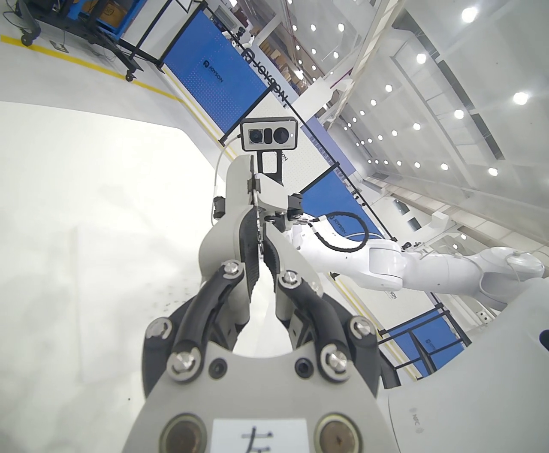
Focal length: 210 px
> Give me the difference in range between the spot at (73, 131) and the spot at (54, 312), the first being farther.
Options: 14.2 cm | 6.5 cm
14.2 cm
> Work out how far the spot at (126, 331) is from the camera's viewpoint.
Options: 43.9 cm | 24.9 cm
24.9 cm
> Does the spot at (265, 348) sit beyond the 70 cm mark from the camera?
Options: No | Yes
No
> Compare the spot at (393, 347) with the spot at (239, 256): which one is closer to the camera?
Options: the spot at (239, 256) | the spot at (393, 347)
the spot at (239, 256)
